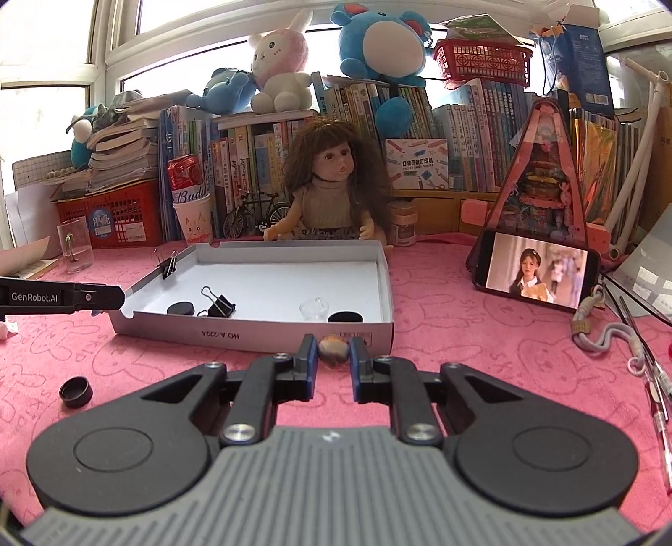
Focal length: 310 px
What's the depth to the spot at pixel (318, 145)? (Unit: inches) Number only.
17.9
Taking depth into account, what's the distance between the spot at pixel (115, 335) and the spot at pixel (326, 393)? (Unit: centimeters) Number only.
25.3
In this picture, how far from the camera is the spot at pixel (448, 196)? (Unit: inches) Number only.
21.6
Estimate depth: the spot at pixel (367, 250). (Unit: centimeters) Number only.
46.2
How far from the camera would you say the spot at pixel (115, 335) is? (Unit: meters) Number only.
0.290
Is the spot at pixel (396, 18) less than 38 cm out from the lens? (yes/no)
No.
